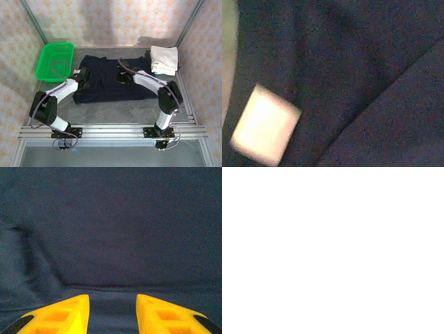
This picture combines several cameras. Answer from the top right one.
Planning a pinch grasp on the white label @ x=266, y=124: how wide is it? (Unit: cm) Return JSON.
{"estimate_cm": 2.4}
Estimate the camera's range to the white label @ x=266, y=124. (Unit: cm) Return JSON.
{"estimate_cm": 15.3}
